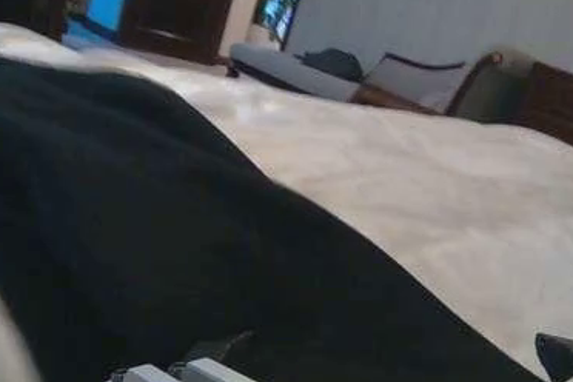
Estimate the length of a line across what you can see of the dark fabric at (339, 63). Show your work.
Actual size ≈ 40.6 cm
Opposite edges: (307, 52), (362, 71)
Size in pixels = √((362 - 307)² + (71 - 52)²) = 58 px
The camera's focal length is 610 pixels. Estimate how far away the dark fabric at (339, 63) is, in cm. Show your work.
Distance from the camera = focal length × actual size / size in pixels = 610 × 40.6 / 58 = 427.0 cm
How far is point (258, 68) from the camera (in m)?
3.815
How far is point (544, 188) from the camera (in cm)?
74.8
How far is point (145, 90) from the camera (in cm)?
38.4
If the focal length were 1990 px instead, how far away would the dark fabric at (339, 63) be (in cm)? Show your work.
Distance from the camera = focal length × actual size / size in pixels = 1990 × 40.6 / 58 = 1393.0 cm
